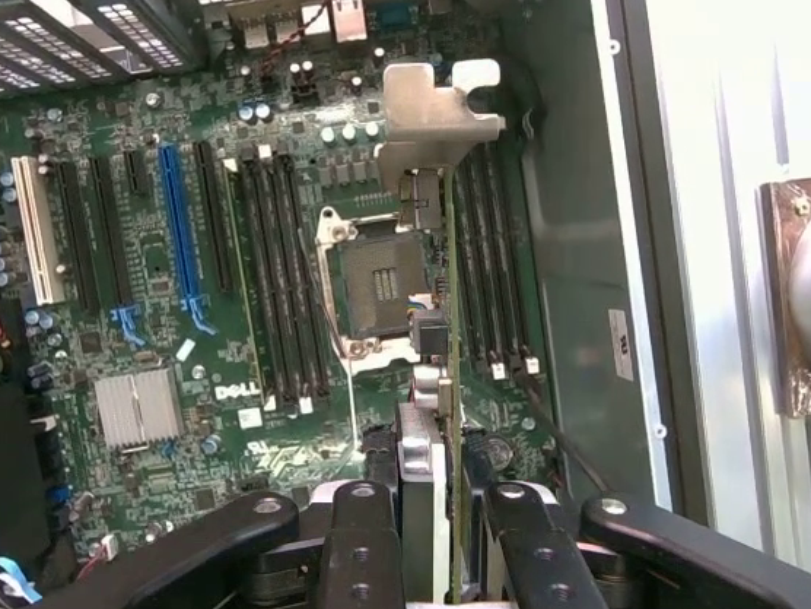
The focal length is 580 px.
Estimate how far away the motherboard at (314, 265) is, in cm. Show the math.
Physical span ≈ 30.4 cm
Opposite edges: (25, 314), (527, 230)
Apparent span = √((527 − 25)² + (314 − 230)²) = 509 px
Distance = focal length × physical span ÷ apparent span = 580 × 30.4 ÷ 509 = 34.6 cm
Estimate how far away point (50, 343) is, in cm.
34.1
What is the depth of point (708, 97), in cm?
37.3
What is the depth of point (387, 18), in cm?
33.4
